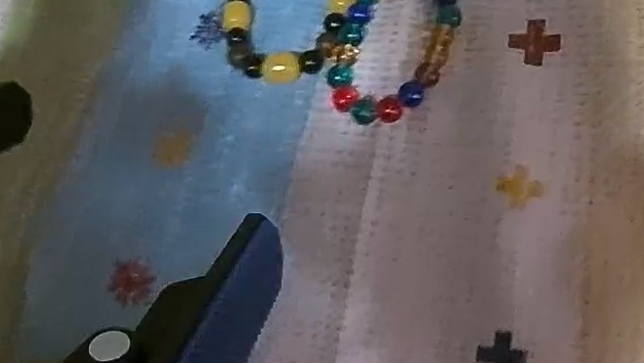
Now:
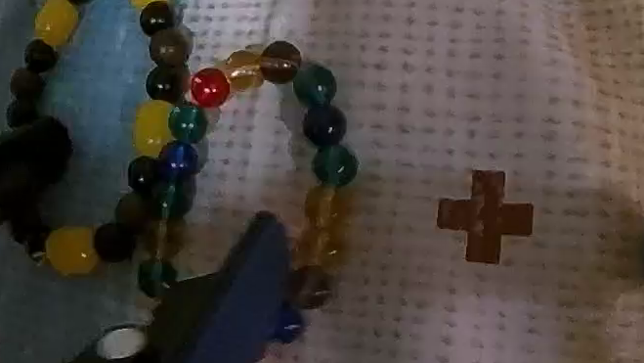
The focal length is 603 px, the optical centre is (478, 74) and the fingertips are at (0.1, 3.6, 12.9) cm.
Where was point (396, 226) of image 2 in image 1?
[485, 47]
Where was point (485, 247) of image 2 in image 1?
[534, 58]
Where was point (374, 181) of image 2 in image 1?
[472, 26]
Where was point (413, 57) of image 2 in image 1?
out of view
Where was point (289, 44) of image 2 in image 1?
out of view
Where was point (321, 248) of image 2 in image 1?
[441, 57]
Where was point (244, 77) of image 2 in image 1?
out of view
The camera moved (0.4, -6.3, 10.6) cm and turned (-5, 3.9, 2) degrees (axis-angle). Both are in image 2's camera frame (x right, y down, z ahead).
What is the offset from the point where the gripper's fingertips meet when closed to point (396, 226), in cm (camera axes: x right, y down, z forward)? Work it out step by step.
In image 1: (485, 47)
Lens distortion: small
Without the rotation = (485, 47) rotated by (5, -3.9, -2) degrees = (442, -6)
Parallax in y = -6 - 226 = -232 px
Pixels from centre = -6 - 74 = -80 px
Depth = (focal length × move down - pixels from centre × move ahead) / parallax = (603 × (-6.3) - (-80) × 10.6) / (-232) = (-3798.9 - (-848)) / (-232) = -2950.9 / (-232) = 12.7 cm
Right of the camera = (x - centre x) × depth / focal length = (396 - 478) × 12.7 / 603 = -1.7 cm
Down from the camera = (y - centre y) × depth / focal length = (226 - 74) × 12.7 / 603 = 3.2 cm
Offset = (right, down, depth) - fingertips = (-1.7, 3.2, 12.7) - (0.1, 3.6, 12.9) = (-1.8, -0.4, -0.2) cm
Between the fingers? yes
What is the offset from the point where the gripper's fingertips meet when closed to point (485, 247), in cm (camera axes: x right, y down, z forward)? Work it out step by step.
In image 1: (534, 58)
Lens distortion: small
Without the rotation = (534, 58) rotated by (5, -3.9, -2) degrees = (491, 4)
Parallax in y = 4 - 247 = -243 px
Pixels from centre = 4 - 74 = -70 px
Depth = (focal length × move down - pixels from centre × move ahead) / parallax = (603 × (-6.3) - (-70) × 10.6) / (-243) = (-3798.9 - (-742)) / (-243) = -3056.9 / (-243) = 12.6 cm
Right of the camera = (x - centre x) × depth / focal length = (485 - 478) × 12.6 / 603 = 0.1 cm
Down from the camera = (y - centre y) × depth / focal length = (247 - 74) × 12.6 / 603 = 3.6 cm
Offset = (right, down, depth) - fingertips = (0.1, 3.6, 12.6) - (0.1, 3.6, 12.9) = (0.0, 0.0, -0.3) cm
Between the fingers? yes
